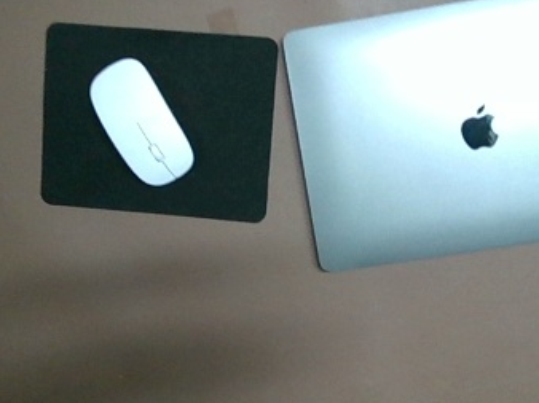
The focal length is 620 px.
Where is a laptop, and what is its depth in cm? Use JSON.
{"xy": [476, 125], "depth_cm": 52.5}
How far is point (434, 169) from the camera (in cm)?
53.1
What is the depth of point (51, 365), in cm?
57.5
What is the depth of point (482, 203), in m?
0.532
